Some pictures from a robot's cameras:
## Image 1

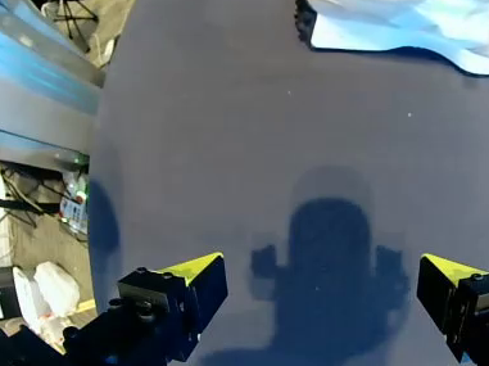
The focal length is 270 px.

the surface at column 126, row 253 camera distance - 28.1 cm.
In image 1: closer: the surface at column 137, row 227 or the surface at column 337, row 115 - The surface at column 337, row 115.
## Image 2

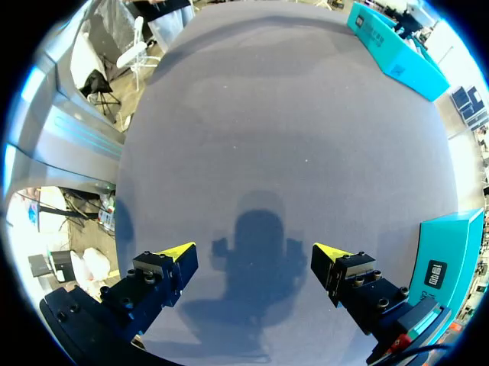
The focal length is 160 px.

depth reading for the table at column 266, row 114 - 24.4 cm.
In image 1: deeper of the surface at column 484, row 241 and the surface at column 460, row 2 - The surface at column 484, row 241.
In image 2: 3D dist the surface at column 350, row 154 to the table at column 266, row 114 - 15.4 cm.
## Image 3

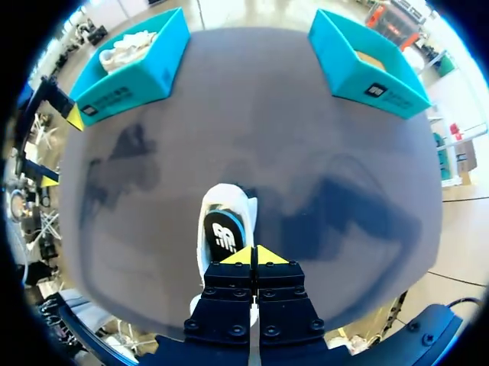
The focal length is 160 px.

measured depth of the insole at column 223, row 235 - 20.6 cm.
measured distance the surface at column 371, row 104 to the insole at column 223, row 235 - 50.0 cm.
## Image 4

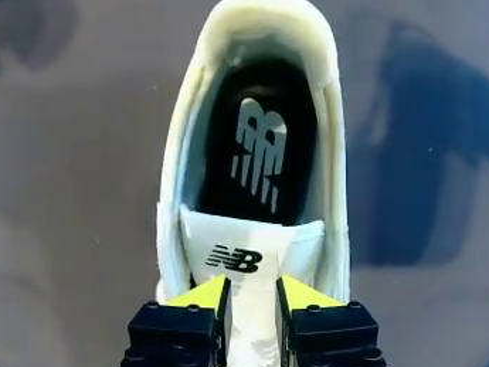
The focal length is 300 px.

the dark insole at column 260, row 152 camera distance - 16.0 cm.
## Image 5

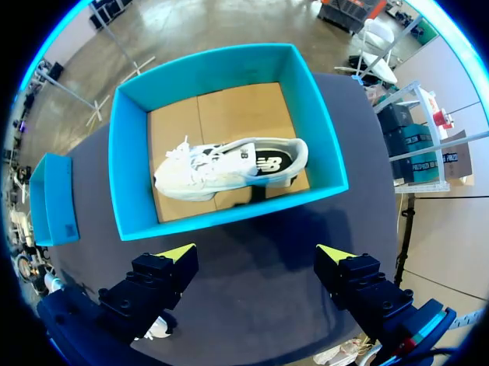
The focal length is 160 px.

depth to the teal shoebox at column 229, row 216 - 20.6 cm.
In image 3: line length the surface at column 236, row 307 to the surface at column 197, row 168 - 27.4 cm.
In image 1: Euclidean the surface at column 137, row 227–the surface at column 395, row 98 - 28.6 cm.
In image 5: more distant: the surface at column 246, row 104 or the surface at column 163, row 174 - The surface at column 246, row 104.
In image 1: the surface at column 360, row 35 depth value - 18.8 cm.
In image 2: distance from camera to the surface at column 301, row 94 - 24.7 cm.
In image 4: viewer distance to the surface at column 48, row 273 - 20.8 cm.
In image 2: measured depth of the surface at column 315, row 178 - 22.5 cm.
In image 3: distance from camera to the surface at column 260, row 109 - 31.2 cm.
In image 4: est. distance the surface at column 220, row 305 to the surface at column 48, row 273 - 20.2 cm.
